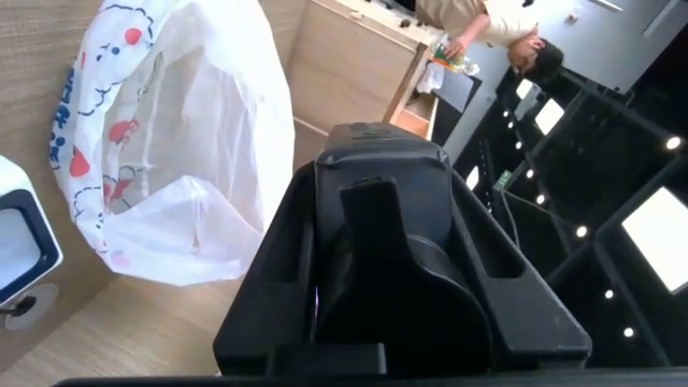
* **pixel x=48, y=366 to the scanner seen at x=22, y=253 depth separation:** 15 cm
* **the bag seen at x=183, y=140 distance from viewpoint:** 49 cm
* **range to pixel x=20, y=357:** 41 cm
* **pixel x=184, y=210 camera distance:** 47 cm
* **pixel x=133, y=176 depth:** 45 cm
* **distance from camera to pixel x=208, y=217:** 48 cm
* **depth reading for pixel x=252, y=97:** 39 cm
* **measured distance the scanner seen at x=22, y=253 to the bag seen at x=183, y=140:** 25 cm
